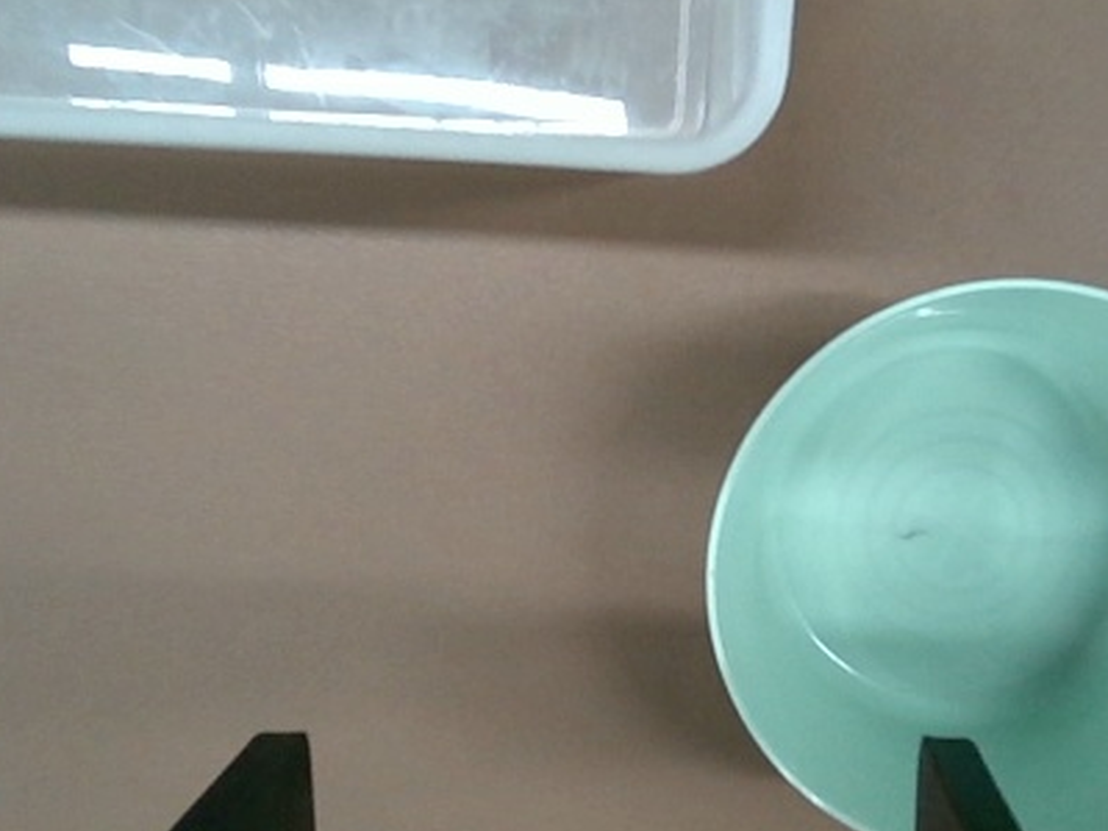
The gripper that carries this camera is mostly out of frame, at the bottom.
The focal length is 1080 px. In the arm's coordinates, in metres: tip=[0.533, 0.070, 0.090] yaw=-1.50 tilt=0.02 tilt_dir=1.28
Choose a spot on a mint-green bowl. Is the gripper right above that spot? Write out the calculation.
Mint-green bowl: pixel (1014, 526)
Going straight down, the gripper lands at: (645, 628)
Offset right in the picture ≈ 0.088 m
Offset up in the picture ≈ 0.024 m
Picture right, in the arm's axes = (cos(yaw), sin(yaw)) = (cos(-1.50), sin(-1.50)) = (0.071, -0.997)
Picture up, in the arm's axes = (-sin(yaw), cos(yaw)) = (0.997, 0.071)
Move = offset right × picture right + offset up × picture up = 0.088 × (0.071, -0.997) + 0.024 × (0.997, 0.071) = (0.030, -0.086) m
Target = tip + move = (0.533, 0.070) + (0.030, -0.086) = (0.563, -0.016) m
Distance to move = √(0.030² + (-0.086)²) = 0.091 m
Lined up (within 0.02 m)? 0.091 ≥ 0.02, so no
